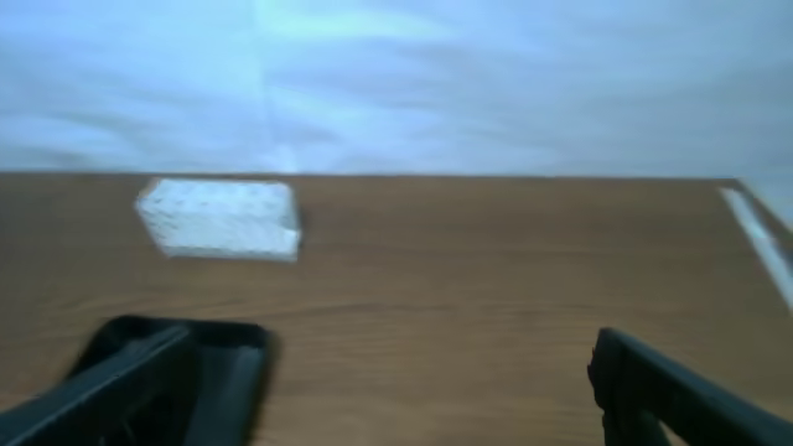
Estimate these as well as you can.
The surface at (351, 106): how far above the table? around 124 mm
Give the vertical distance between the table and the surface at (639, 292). around 0 mm
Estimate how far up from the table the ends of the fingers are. around 315 mm
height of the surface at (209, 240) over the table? around 30 mm
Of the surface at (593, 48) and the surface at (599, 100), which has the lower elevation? the surface at (599, 100)
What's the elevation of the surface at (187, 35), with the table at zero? around 224 mm
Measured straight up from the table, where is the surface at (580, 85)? around 162 mm
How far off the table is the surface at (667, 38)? around 227 mm
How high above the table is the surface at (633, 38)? around 226 mm
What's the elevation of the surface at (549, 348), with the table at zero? around 0 mm
